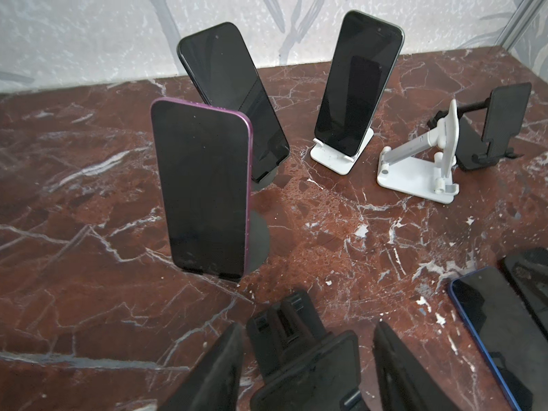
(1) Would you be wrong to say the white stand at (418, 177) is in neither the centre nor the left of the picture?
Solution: no
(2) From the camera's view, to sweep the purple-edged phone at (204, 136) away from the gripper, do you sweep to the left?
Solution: yes
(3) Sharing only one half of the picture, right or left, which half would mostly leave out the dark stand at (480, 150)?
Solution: left
